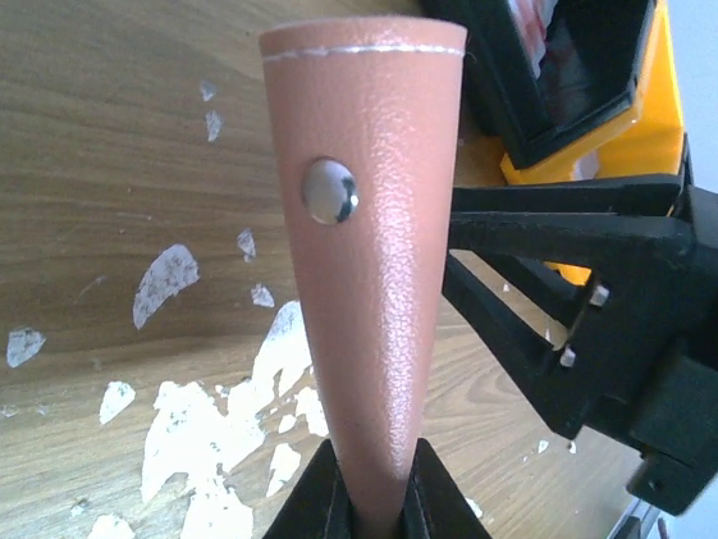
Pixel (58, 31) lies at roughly 13.1 cm from the camera.
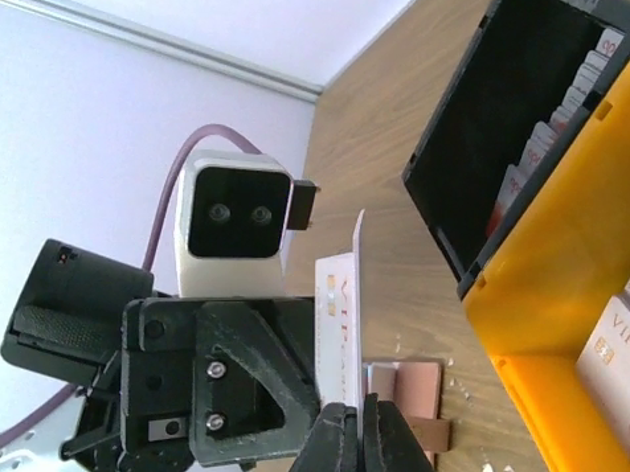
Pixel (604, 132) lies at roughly 18.4 cm from the camera.
